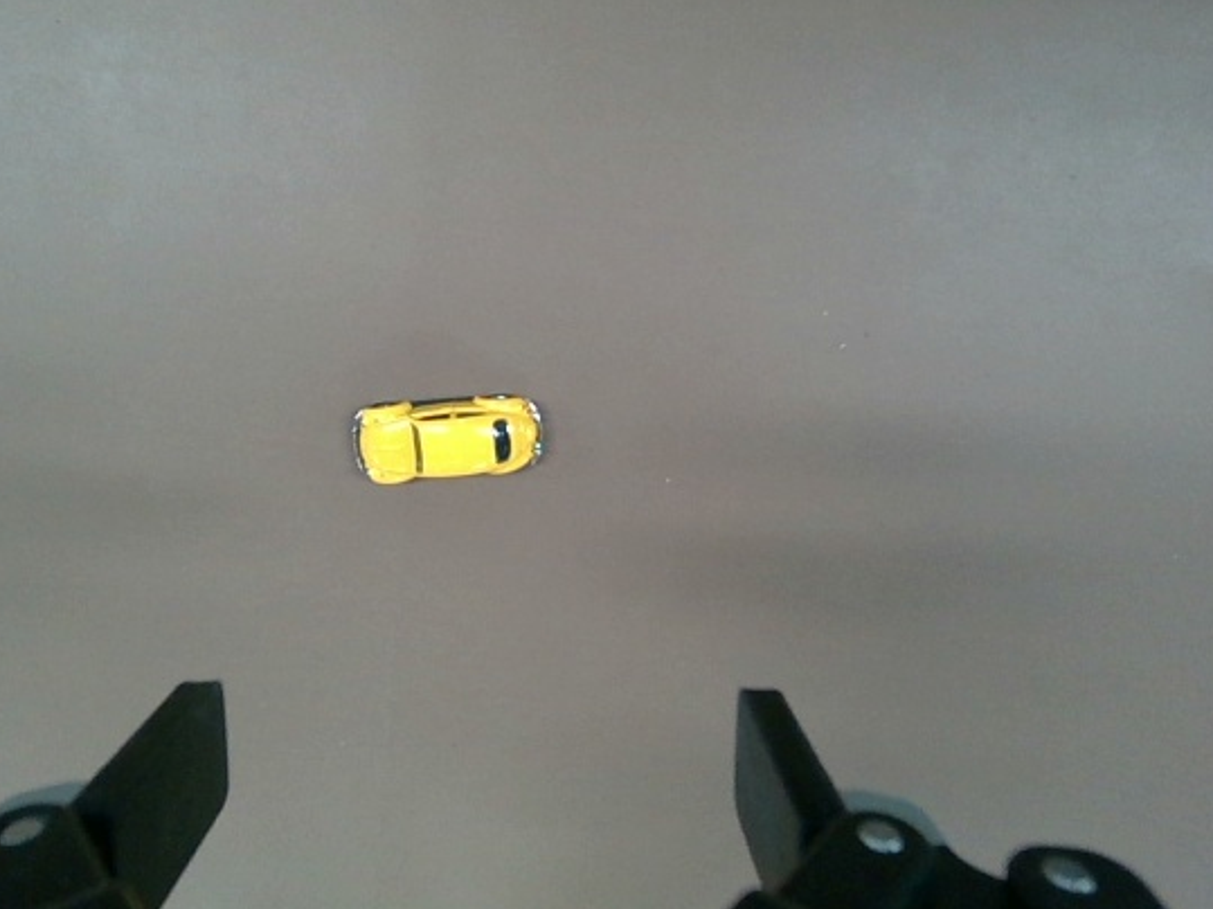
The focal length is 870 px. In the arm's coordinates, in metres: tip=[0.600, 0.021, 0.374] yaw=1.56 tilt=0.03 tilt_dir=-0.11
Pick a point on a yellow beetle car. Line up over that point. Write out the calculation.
Yellow beetle car: at (487, 433)
Spot straight below the gripper: (523, 402)
Offset right in the picture: about -0.021 m
Offset up in the picture: about -0.013 m
Picture right, in the arm's axes = (cos(yaw), sin(yaw)) = (cos(1.56), sin(1.56)) = (0.011, 1.000)
Picture up, in the arm's axes = (-sin(yaw), cos(yaw)) = (-1.000, 0.011)
Move = offset right * picture right + offset up * picture up = -0.021 * (0.011, 1.000) + (-0.013) * (-1.000, 0.011) = (0.013, -0.021) m
New position = tip + move = (0.600, 0.021) + (0.013, -0.021) = (0.613, 0.000) m
Distance to move = sqrt(0.013^2 + (-0.021)^2) = 0.025 m
Already lined up (within 0.02 m)? 0.025 >= 0.02, so no
